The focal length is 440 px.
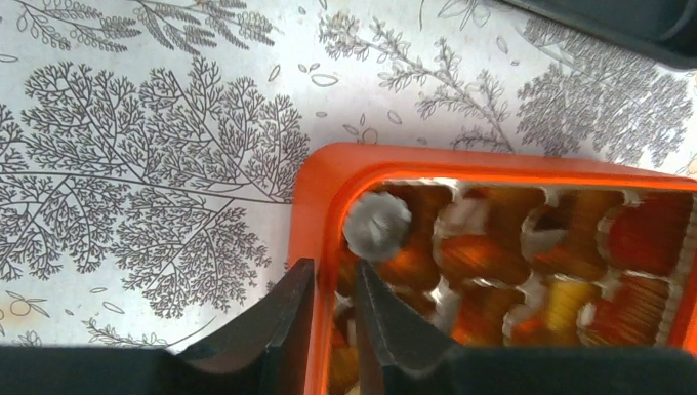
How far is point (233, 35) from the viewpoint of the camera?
16.9 centimetres

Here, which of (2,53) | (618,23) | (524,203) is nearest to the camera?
(2,53)

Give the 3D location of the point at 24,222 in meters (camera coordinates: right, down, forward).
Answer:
(-0.121, 0.009, 0.161)

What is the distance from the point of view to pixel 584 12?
21.4 cm

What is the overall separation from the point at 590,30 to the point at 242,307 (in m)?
0.19

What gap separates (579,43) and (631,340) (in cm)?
15.1

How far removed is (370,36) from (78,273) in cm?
15.2

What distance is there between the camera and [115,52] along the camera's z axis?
15.8 centimetres

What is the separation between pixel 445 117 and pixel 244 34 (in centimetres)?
9.6

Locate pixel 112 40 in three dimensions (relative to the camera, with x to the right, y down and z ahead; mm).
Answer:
(-85, -56, 157)

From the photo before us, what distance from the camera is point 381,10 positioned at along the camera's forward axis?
18.5 centimetres

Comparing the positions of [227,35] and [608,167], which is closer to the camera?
[227,35]

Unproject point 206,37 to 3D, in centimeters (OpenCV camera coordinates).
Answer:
(-5.4, -6.0, 16.6)

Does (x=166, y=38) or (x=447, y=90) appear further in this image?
(x=447, y=90)

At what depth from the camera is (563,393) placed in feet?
0.10

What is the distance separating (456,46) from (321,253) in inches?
4.65

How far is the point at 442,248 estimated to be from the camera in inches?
7.58

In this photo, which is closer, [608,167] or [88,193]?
[88,193]

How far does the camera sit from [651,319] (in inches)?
8.46

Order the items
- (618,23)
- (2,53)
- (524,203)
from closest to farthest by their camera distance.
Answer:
(2,53) → (524,203) → (618,23)

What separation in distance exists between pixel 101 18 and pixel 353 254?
127 mm

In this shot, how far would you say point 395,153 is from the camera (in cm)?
16.3

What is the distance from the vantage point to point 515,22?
0.21 metres
